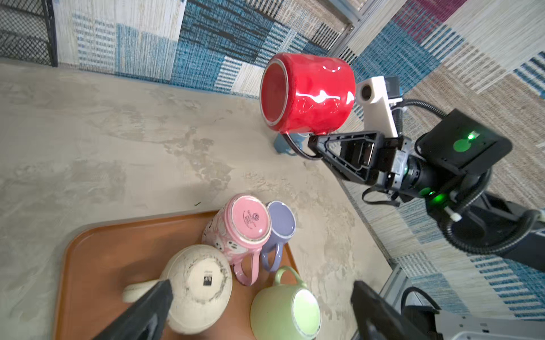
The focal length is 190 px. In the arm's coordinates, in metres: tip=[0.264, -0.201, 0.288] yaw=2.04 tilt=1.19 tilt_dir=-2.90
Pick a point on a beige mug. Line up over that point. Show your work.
Beige mug: pixel (200, 282)
Spot straight below the gripper: (166, 307)
Offset right in the image ≈ 0.021 m
Offset up in the image ≈ 0.021 m
Image right, in the arm's axes = (cos(yaw), sin(yaw)) = (cos(2.04), sin(2.04)) = (-0.452, 0.892)
Image up, in the arm's axes = (-sin(yaw), cos(yaw)) = (-0.892, -0.452)
Move = offset right · image right + offset up · image up = 0.021 · (-0.452, 0.892) + 0.021 · (-0.892, -0.452) = (-0.028, 0.009) m
Goal = tip + move = (0.264, -0.201) + (-0.028, 0.009) = (0.236, -0.192) m
Distance to move = √((-0.028)² + 0.009²) = 0.029 m
Lined up to begin with (within 0.02 m)? 0.029 ≥ 0.02, so no
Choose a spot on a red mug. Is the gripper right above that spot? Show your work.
Red mug: pixel (309, 94)
Spot straight below the gripper: (166, 307)
Offset right in the image ≈ 0.049 m
Offset up in the image ≈ 0.156 m
Image right, in the arm's axes = (cos(yaw), sin(yaw)) = (cos(2.04), sin(2.04)) = (-0.452, 0.892)
Image up, in the arm's axes = (-sin(yaw), cos(yaw)) = (-0.892, -0.452)
Move = offset right · image right + offset up · image up = 0.049 · (-0.452, 0.892) + 0.156 · (-0.892, -0.452) = (-0.161, -0.027) m
Goal = tip + move = (0.264, -0.201) + (-0.161, -0.027) = (0.103, -0.228) m
Distance to move = √((-0.161)² + (-0.027)²) = 0.163 m
Lined up (within 0.02 m)? 0.163 ≥ 0.02, so no
